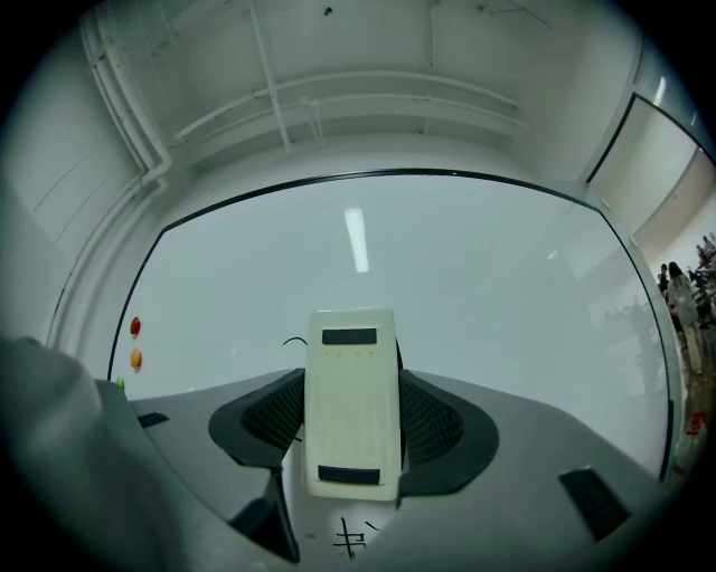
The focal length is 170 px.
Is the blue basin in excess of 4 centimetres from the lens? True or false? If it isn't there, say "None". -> None
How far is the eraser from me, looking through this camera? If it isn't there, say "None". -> Maybe 7.9 centimetres.
